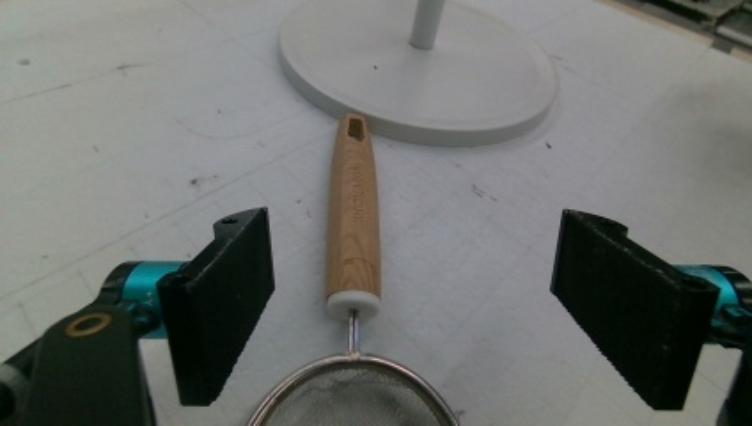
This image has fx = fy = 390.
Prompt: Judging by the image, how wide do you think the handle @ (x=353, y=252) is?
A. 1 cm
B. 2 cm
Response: B

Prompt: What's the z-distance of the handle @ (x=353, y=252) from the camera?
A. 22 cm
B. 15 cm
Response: B

